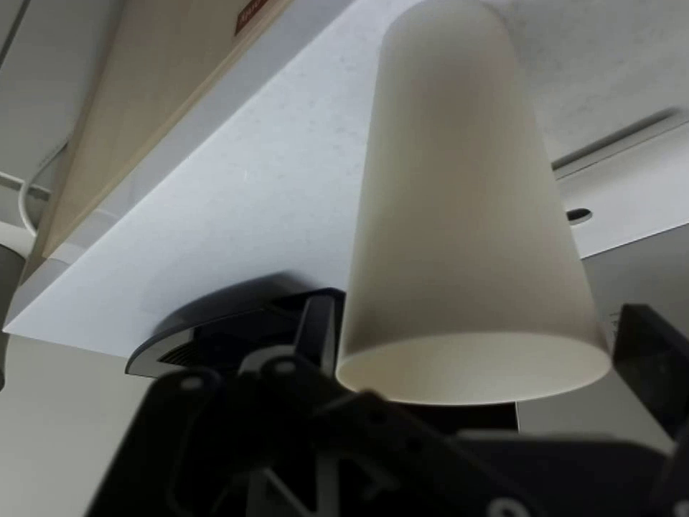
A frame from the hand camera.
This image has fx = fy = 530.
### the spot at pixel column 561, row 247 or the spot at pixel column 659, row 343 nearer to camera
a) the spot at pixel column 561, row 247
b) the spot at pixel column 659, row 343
b

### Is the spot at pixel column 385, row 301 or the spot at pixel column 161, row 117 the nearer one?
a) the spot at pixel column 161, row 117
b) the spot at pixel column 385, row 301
b

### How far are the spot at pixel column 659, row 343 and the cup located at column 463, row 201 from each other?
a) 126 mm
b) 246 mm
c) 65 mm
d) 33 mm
c

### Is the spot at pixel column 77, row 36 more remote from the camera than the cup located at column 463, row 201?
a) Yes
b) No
a

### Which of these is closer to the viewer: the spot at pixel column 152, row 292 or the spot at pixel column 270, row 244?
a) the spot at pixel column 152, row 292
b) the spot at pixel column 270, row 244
b

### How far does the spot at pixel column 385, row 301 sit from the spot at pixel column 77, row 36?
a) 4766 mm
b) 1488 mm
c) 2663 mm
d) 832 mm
d

